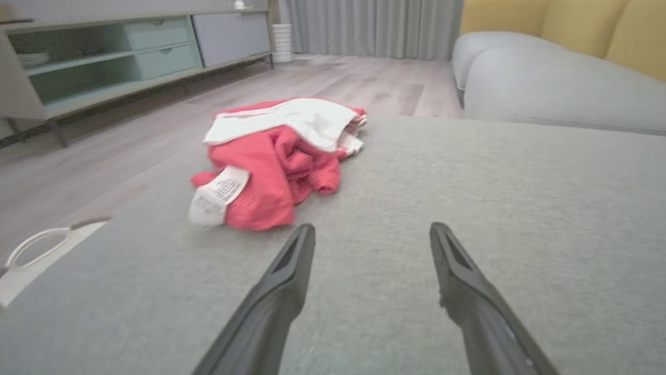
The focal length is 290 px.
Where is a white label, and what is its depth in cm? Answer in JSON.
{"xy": [217, 194], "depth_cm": 21.4}
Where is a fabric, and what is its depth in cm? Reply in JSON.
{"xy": [532, 86], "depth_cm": 70.8}
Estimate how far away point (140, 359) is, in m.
0.15
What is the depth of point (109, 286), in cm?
19.1
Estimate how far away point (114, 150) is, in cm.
124.3
